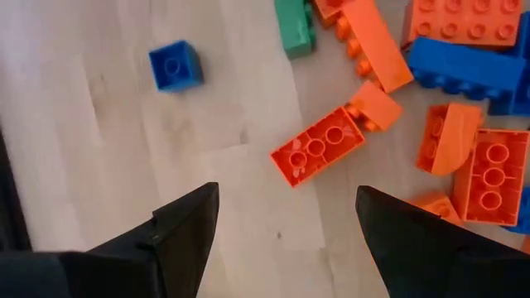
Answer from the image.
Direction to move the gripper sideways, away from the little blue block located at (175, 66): right.
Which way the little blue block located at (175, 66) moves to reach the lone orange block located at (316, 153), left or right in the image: right.
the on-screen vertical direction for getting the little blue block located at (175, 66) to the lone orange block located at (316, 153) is down
